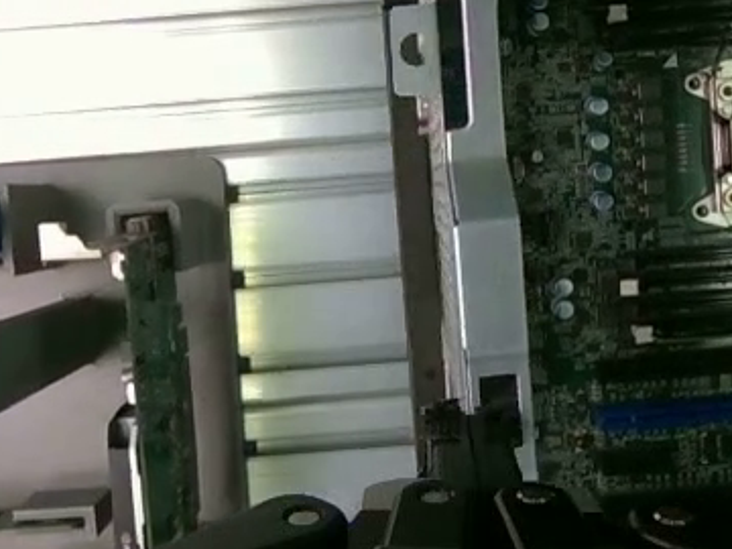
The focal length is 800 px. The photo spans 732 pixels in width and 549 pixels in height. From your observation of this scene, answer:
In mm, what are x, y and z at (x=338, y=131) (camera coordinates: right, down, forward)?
(-12, -66, 363)

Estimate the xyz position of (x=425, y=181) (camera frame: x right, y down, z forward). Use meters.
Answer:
(0.026, -0.040, 0.345)

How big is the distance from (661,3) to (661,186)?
0.08 m

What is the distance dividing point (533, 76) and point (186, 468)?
0.732 ft

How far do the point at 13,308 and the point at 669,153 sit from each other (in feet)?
0.99

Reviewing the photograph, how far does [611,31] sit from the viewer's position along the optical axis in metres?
0.33

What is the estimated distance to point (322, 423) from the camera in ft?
1.25

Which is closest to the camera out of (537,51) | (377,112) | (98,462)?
(537,51)

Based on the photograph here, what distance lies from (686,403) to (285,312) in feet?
0.60

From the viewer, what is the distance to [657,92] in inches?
13.01

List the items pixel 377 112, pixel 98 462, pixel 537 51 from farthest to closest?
pixel 98 462 → pixel 377 112 → pixel 537 51

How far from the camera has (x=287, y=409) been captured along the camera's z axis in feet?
1.25

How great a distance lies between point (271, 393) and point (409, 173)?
12.1cm

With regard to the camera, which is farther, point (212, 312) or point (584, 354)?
point (212, 312)

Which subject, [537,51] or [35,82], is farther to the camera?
[35,82]

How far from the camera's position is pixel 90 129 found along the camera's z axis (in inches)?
14.65

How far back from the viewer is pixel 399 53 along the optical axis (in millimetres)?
213

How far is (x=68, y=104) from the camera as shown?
372 mm

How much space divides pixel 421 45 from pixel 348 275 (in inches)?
6.75

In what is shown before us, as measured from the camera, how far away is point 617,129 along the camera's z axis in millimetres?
338

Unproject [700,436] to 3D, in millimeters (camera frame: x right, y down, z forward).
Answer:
(150, 72, 354)

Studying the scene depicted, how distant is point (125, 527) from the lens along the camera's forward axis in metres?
0.31

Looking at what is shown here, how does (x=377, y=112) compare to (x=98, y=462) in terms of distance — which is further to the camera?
(x=98, y=462)
